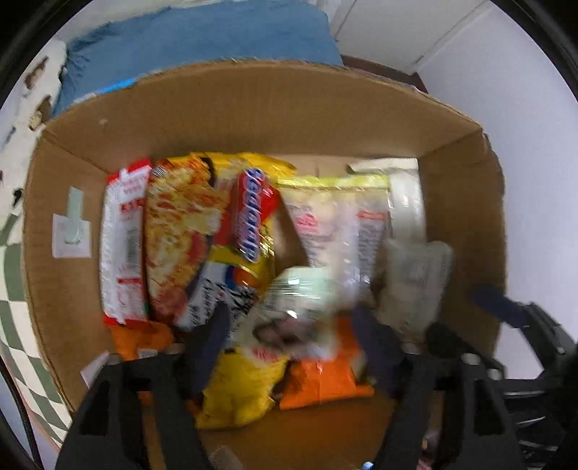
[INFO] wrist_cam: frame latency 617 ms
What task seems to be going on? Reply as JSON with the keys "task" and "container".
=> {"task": "picking up or placing an item among packets", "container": "cardboard box"}
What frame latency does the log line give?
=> 617 ms
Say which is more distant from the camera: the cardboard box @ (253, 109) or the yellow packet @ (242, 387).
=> The yellow packet.
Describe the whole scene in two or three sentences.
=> An open cardboard box holds a jumble of colourful plastic packets, mostly red, yellow, orange and pale green. Dark, blurry gripper parts reach in from the bottom and right edges. Blue, whitish and patterned fabric can be seen around the box.
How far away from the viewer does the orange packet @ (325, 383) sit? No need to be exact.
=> Around 142 millimetres.
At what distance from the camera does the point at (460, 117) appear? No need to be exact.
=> Around 107 millimetres.
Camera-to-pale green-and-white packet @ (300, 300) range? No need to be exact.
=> Around 139 millimetres.
